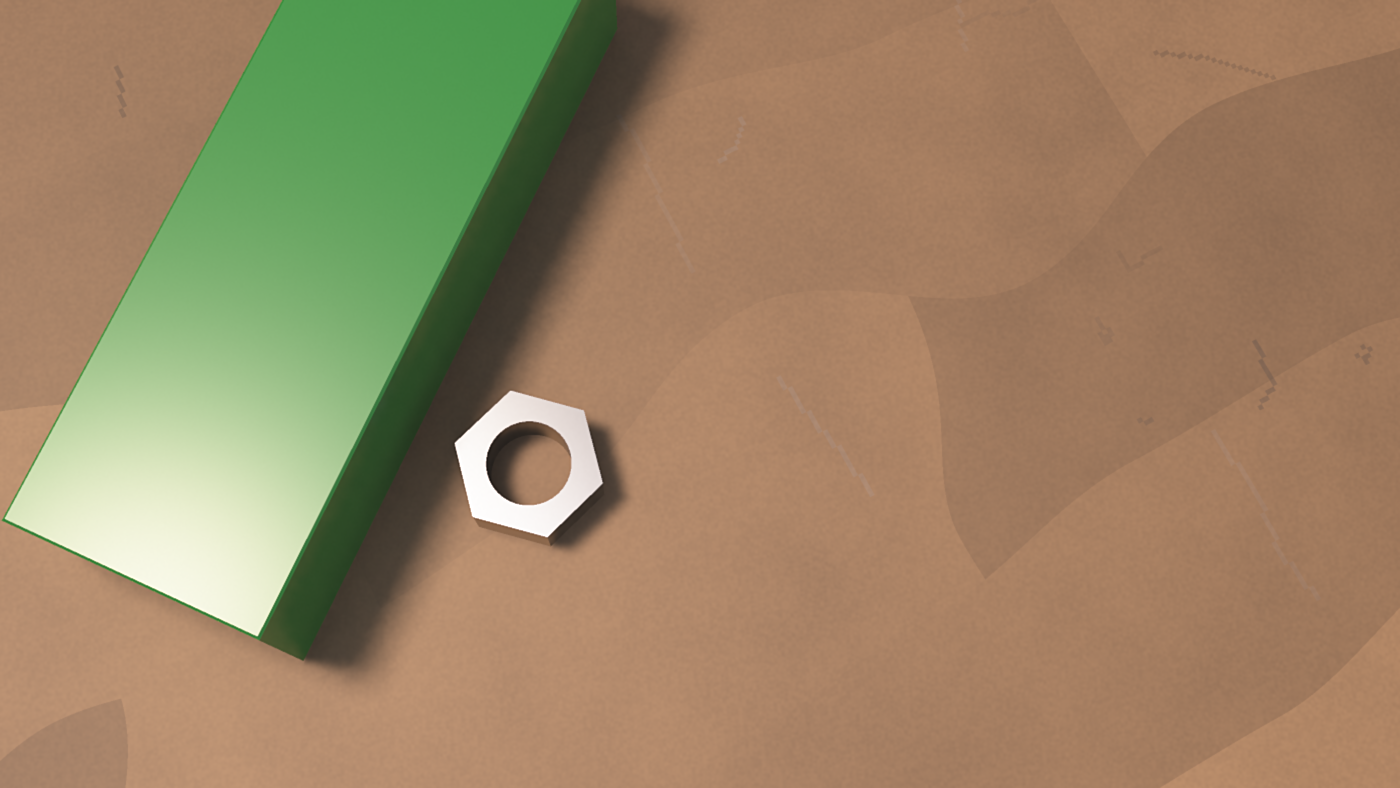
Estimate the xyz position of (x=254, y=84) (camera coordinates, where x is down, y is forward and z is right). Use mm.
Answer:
(-43, 271, -61)

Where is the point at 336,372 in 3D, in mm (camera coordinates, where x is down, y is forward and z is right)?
(-3, 262, -49)

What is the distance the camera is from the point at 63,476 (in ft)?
0.848

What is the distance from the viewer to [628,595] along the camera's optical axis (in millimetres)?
290

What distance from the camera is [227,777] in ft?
0.929

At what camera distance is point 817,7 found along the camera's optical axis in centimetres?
31.1

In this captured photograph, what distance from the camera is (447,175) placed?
0.881ft

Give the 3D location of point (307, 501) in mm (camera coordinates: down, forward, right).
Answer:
(14, 258, -52)

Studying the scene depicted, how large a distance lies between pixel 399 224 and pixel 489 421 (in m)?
0.034

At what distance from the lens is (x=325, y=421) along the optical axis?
26.1 centimetres

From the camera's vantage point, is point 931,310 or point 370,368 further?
point 931,310

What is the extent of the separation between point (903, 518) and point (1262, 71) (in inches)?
3.64

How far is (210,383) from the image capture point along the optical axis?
26.1 centimetres

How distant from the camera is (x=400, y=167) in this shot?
0.269 m

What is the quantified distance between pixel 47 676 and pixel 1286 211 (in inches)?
7.87

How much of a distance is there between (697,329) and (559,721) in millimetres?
62

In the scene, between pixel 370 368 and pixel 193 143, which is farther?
pixel 193 143

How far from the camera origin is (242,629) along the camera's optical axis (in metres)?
0.255

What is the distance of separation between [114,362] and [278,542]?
0.109ft

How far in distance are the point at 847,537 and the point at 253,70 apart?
109 mm
